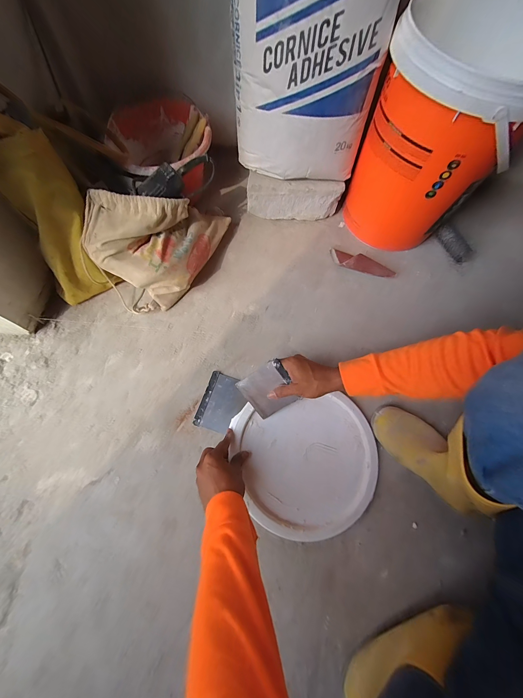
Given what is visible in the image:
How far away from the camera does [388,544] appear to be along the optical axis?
50.9 centimetres

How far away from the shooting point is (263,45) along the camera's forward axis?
1.471 ft

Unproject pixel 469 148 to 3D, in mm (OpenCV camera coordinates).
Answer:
(358, -345, 461)

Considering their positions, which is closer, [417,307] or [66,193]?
[66,193]

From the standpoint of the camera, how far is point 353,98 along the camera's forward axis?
501mm

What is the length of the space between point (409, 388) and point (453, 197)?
0.438m

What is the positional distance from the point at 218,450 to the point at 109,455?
9.43 inches

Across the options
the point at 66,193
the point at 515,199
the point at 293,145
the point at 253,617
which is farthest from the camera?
the point at 515,199

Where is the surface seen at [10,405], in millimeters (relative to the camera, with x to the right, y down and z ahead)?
(-531, 119, 556)

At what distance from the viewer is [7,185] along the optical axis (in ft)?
1.462

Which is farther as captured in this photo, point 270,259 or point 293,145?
point 270,259

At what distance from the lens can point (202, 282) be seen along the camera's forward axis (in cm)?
69.3

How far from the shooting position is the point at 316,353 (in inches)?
25.22

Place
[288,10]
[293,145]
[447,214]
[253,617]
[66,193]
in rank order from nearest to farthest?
[253,617] < [288,10] < [66,193] < [293,145] < [447,214]

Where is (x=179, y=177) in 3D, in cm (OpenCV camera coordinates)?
(-16.8, -35.0, 54.1)

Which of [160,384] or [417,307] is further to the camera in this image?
[417,307]

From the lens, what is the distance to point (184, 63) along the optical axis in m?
0.630

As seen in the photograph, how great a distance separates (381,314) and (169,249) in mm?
535

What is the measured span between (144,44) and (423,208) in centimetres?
74.2

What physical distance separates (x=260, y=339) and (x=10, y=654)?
2.281 ft

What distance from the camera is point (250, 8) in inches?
16.55

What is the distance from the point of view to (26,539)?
1.612 ft

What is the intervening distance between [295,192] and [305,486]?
2.238 ft
